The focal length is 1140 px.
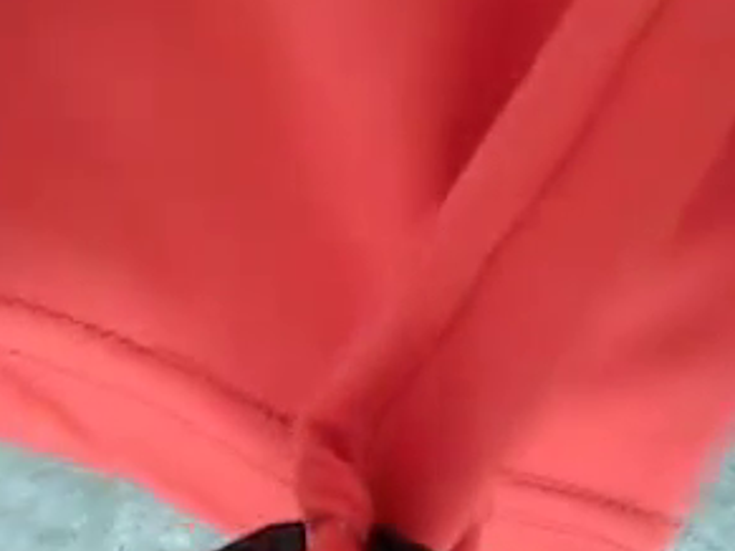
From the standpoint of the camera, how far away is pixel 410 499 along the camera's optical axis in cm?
14.9

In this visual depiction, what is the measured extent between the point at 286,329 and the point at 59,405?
0.112ft

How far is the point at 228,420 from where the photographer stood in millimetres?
154

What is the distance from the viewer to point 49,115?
14.0 centimetres

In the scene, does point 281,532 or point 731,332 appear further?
point 731,332

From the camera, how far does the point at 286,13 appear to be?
140mm

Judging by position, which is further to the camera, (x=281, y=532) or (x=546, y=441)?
(x=546, y=441)

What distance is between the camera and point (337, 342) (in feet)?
0.497

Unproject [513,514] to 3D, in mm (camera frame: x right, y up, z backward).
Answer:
(21, -34, -162)

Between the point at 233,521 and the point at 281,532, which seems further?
the point at 233,521

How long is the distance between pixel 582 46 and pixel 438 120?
0.76 inches

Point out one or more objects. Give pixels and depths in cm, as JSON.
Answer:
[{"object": "red shirt", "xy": [248, 82], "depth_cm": 14.0}]

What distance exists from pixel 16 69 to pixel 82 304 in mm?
31

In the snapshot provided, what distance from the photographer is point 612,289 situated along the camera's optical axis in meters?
0.148

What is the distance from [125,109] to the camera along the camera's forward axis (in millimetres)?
140

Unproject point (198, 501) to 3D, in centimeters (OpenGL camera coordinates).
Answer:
(-2.5, -3.3, -16.7)

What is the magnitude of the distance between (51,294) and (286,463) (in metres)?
0.039

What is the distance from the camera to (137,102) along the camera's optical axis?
0.457 feet
